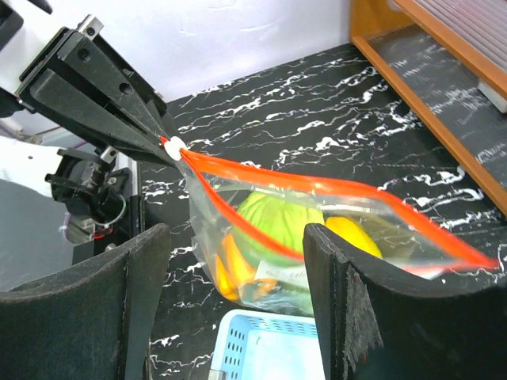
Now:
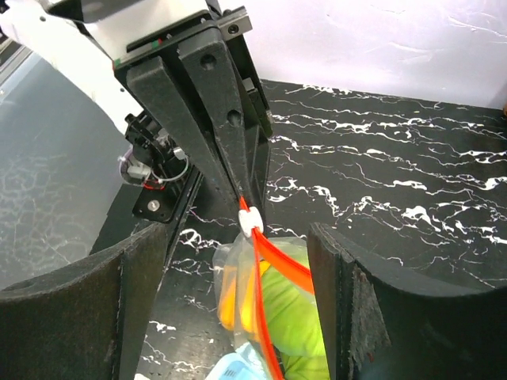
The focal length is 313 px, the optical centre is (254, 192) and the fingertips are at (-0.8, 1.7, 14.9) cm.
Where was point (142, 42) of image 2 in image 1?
[29, 69]
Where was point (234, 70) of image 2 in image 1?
[107, 57]
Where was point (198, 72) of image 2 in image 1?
[81, 65]
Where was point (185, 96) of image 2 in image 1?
[82, 90]
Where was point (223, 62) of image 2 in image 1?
[94, 50]
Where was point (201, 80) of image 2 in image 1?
[87, 71]
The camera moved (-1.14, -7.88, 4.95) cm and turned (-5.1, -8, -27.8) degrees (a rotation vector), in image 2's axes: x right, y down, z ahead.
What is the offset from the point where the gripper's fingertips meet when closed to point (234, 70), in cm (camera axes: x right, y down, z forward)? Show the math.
Match in image 1: (107, 57)
Lens distortion: small
Corrected for the turn = (107, 57) rotated by (5.1, 8, 27.8) degrees = (235, -15)
Shift in y = -15 − 70 = -85 px
Pixels from centre = -15 − 192 = -207 px
Depth = (focal length × move down − pixels from centre × move ahead) ÷ shift = (313 × (-7.88) − (-207) × 4.95) ÷ (-85) = (-2466.44 − (-1024.65)) ÷ (-85) = -1441.79 ÷ (-85) = 17.0 cm
Right of the camera = (x − centre x) × depth ÷ focal length = (234 − 254) × 17.0 ÷ 313 = -1.1 cm
Down from the camera = (y − centre y) × depth ÷ focal length = (70 − 192) × 17.0 ÷ 313 = -6.6 cm
From the fingertips = (right, down, depth) − fingertips = (-1.1, -6.6, 17.0) − (-0.8, 1.7, 14.9) = (-0.3, -8.3, 2.1) cm
Is that point where the fingertips would close? no
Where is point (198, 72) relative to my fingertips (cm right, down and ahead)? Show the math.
Match in image 1: (81, 65)
Lens distortion: small
Corrected for the turn = (81, 65) rotated by (5.1, 8, 27.8) degrees = (209, -17)
Shift in y = -17 − 72 = -89 px
Pixels from centre = -17 − 192 = -209 px
Depth = (focal length × move down − pixels from centre × move ahead) ÷ shift = (313 × (-7.88) − (-209) × 4.95) ÷ (-89) = (-2466.44 − (-1034.55)) ÷ (-89) = -1431.89 ÷ (-89) = 16.1 cm
Right of the camera = (x − centre x) × depth ÷ focal length = (198 − 254) × 16.1 ÷ 313 = -2.9 cm
Down from the camera = (y − centre y) × depth ÷ focal length = (72 − 192) × 16.1 ÷ 313 = -6.2 cm
From the fingertips = (right, down, depth) − fingertips = (-2.9, -6.2, 16.1) − (-0.8, 1.7, 14.9) = (-2.1, -7.9, 1.2) cm
Is that point where the fingertips would close? no
